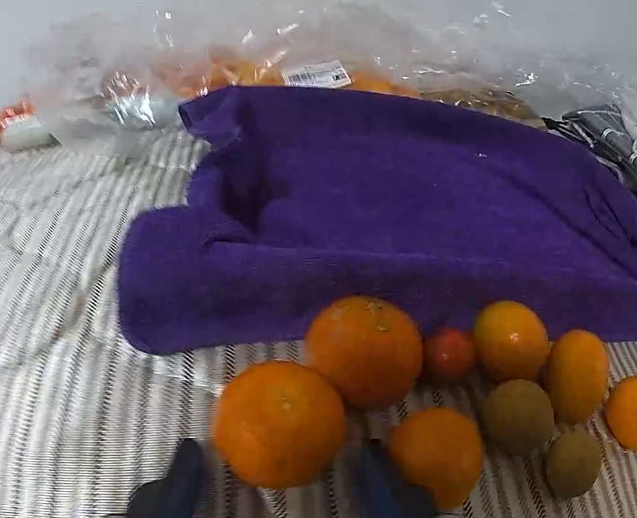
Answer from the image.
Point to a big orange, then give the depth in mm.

(279,432), 99 millimeters

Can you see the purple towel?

Yes.

